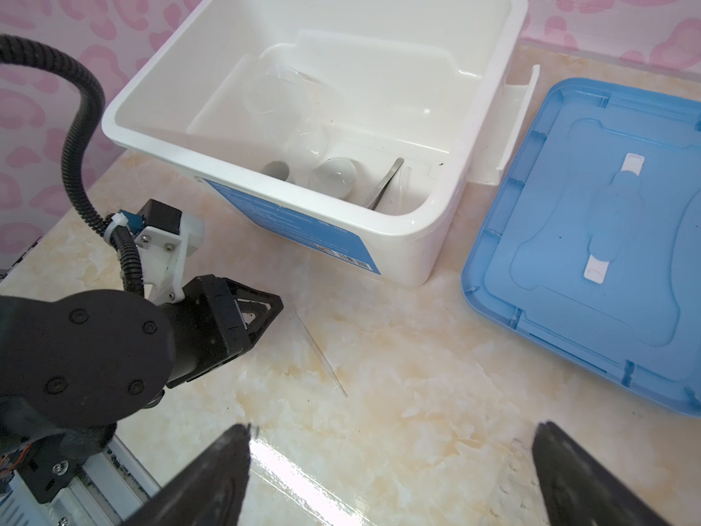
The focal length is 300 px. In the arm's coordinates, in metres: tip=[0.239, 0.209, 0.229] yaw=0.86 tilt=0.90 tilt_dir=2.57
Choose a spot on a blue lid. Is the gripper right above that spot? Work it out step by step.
Blue lid: at (617, 254)
Going straight down, the gripper lands at: (427, 420)
Error right in the picture: about 0.209 m
Error up in the picture: about 0.148 m
Picture right, in the arm's axes = (cos(yaw), sin(yaw)) = (cos(0.86), sin(0.86)) = (0.652, 0.758)
Picture up, in the arm's axes = (-sin(yaw), cos(yaw)) = (-0.758, 0.652)
Move = error right * picture right + error up * picture up = 0.209 * (0.652, 0.758) + 0.148 * (-0.758, 0.652) = (0.024, 0.255) m
New position = tip + move = (0.239, 0.209) + (0.024, 0.255) = (0.263, 0.464) m
Length of the move = sqrt(0.024^2 + 0.255^2) = 0.256 m
Lined up (within 0.02 m)? 0.256 >= 0.02, so no
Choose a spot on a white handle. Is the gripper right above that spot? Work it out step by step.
White handle: at (501, 129)
Going straight down, the gripper lands at: (427, 420)
Error right in the picture: about 0.072 m
Error up in the picture: about 0.182 m
Picture right, in the arm's axes = (cos(yaw), sin(yaw)) = (cos(0.86), sin(0.86)) = (0.652, 0.758)
Picture up, in the arm's axes = (-sin(yaw), cos(yaw)) = (-0.758, 0.652)
Move = error right * picture right + error up * picture up = 0.072 * (0.652, 0.758) + 0.182 * (-0.758, 0.652) = (-0.091, 0.173) m
New position = tip + move = (0.239, 0.209) + (-0.091, 0.173) = (0.148, 0.382) m
Length of the move = sqrt((-0.091)^2 + 0.173^2) = 0.195 m
Lined up (within 0.02 m)? 0.195 >= 0.02, so no
